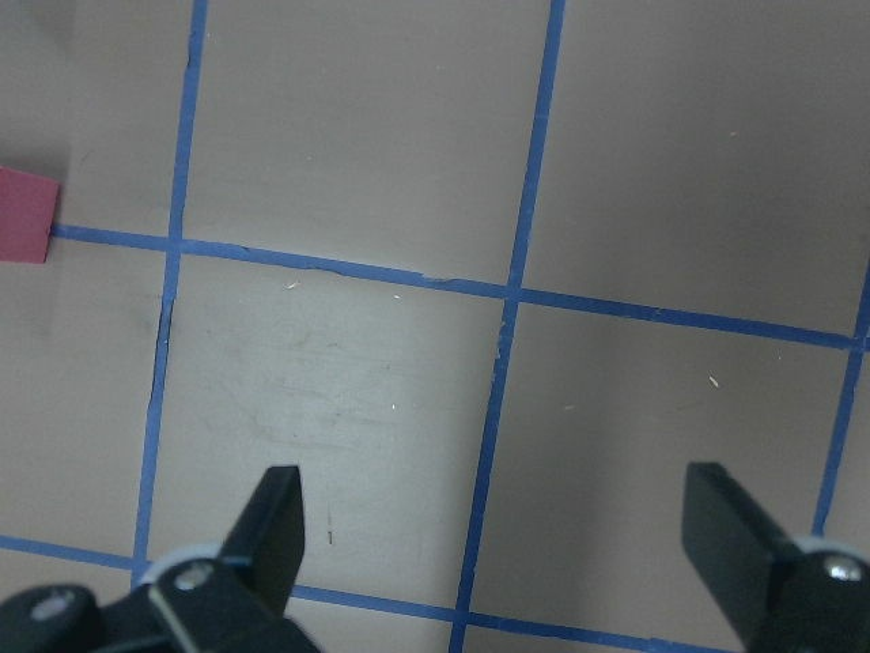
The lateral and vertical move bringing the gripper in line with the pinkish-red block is 293 millimeters left and 68 millimeters up.
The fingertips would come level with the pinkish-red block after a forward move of 272 millimeters.
